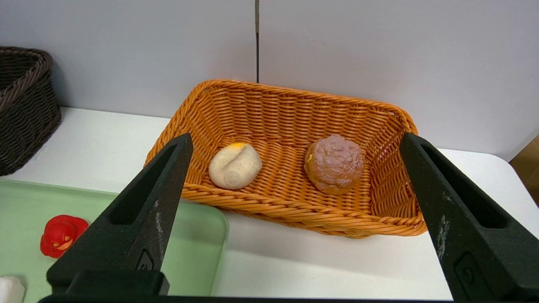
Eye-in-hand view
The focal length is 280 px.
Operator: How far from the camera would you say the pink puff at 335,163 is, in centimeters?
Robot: about 32.5 cm
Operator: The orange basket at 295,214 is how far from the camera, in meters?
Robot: about 0.257 m
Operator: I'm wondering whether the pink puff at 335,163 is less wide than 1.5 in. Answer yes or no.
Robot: no
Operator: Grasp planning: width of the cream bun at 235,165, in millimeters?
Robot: about 65 mm
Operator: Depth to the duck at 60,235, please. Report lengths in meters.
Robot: about 0.281 m
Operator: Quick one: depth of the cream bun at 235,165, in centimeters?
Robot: about 33.6 cm
